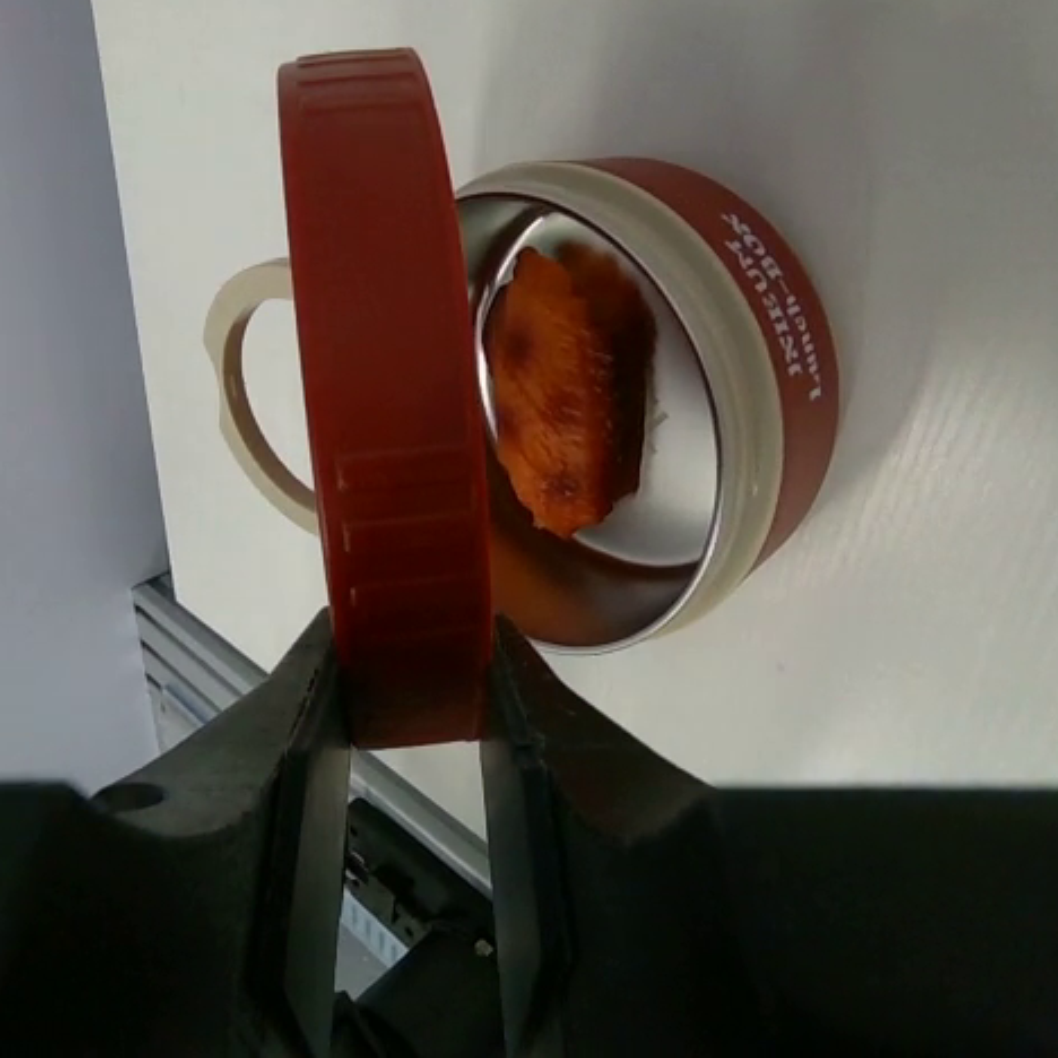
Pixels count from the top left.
How wide does the hand have to open to take the red round lid near (383, 322)? No need to be exact. Use a full sentence.
Answer:
From the image, the width of the red round lid near (383, 322) is estimated at 21 mm.
Work out how far the red round lid near (383, 322) is from the camera's viewpoint. No need to be exact. Use a full sentence.
Answer:
Looking through the camera, the red round lid near (383, 322) is about 106 mm away.
